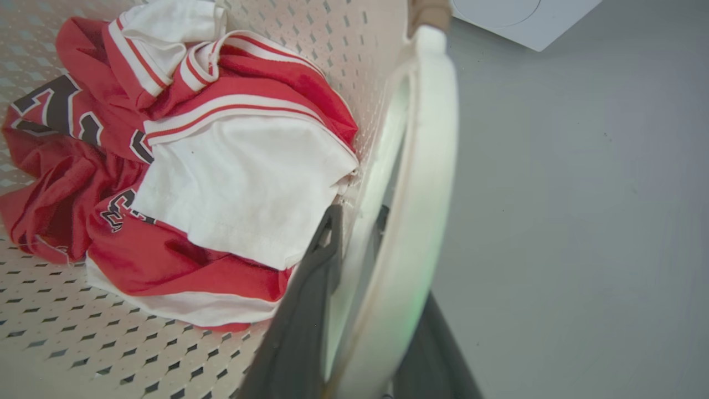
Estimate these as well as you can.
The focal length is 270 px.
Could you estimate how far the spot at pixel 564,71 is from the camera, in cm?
43.2 cm
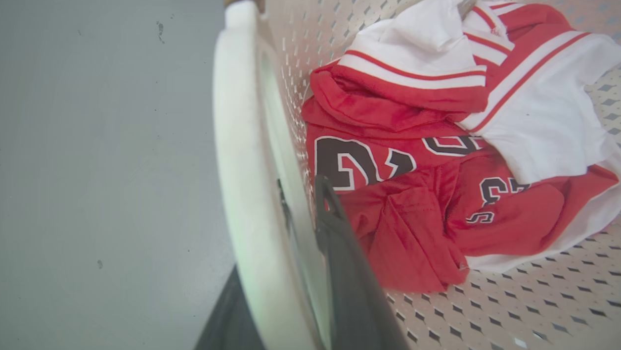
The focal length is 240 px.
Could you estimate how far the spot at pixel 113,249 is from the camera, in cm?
41.2 cm
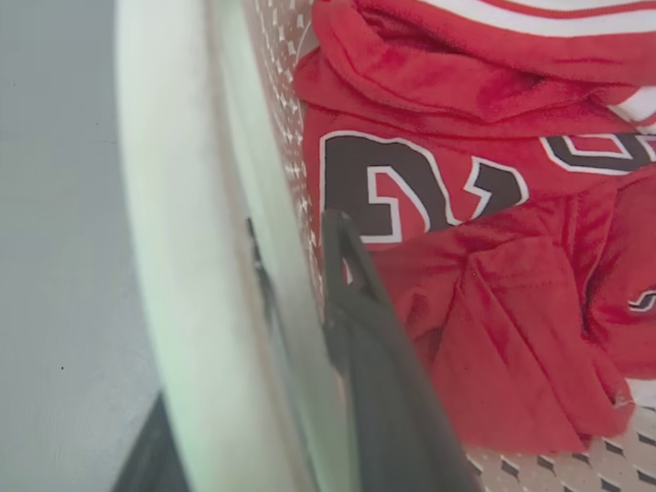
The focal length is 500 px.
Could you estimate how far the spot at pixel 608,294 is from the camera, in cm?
23.3 cm
